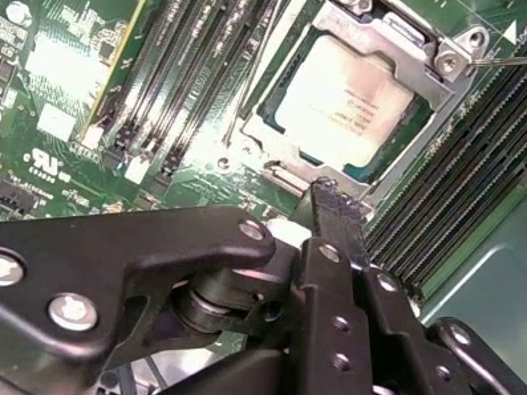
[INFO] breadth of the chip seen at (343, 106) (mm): 43
